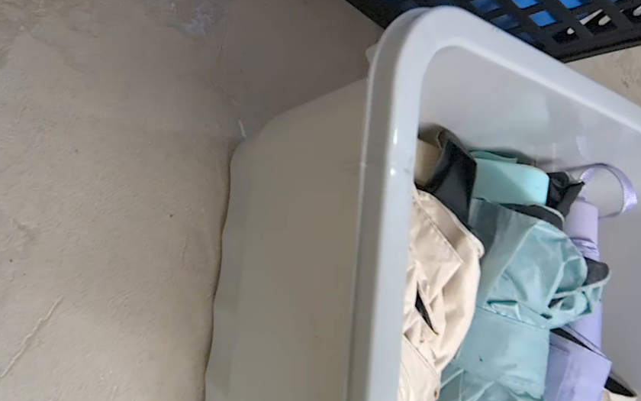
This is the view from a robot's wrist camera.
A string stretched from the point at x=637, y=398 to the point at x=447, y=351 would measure 16.7 cm.
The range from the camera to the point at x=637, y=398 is 32.4 cm.
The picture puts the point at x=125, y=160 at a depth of 24.1 cm.
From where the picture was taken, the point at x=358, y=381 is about 14.3 cm away.
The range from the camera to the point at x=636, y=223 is 33.7 cm.
